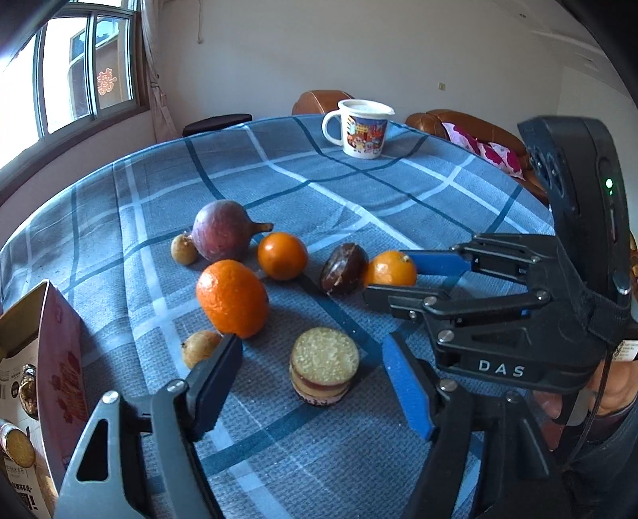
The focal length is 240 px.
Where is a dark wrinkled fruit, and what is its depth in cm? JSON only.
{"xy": [342, 272], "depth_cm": 15.2}
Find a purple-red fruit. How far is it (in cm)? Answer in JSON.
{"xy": [222, 233], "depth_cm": 16.2}
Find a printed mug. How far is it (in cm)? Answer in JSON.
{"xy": [364, 119], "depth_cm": 33.3}
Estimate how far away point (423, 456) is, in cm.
9.2
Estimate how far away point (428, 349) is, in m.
0.142
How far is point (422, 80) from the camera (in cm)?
177.8
